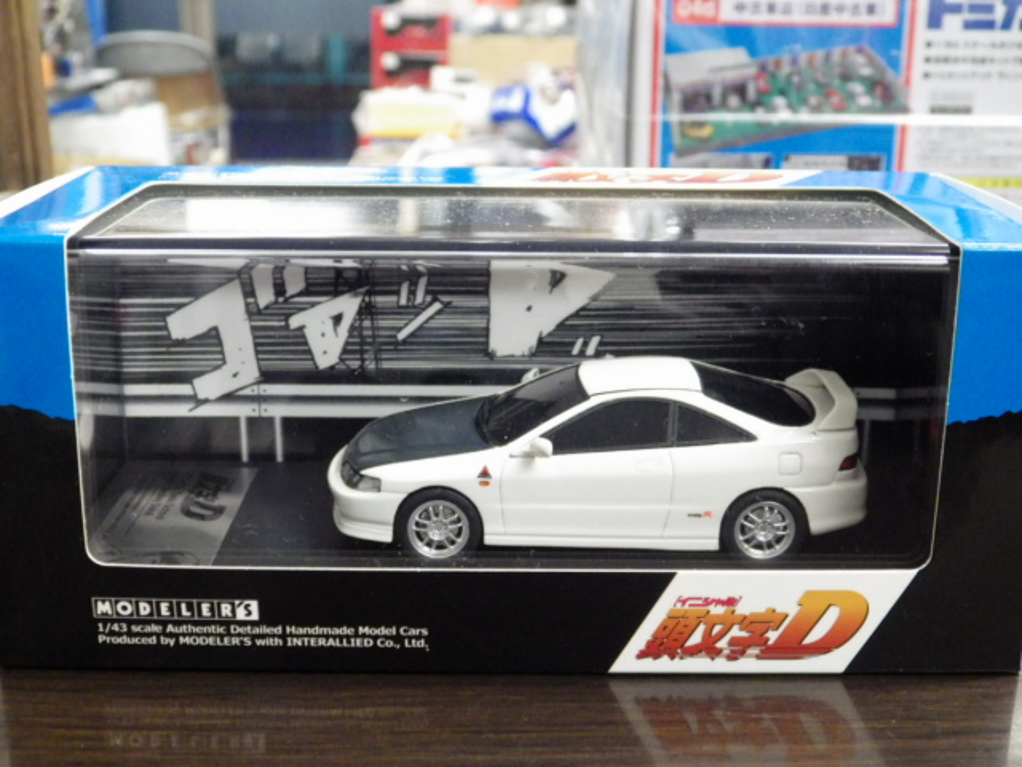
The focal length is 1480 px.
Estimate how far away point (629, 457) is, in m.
0.270
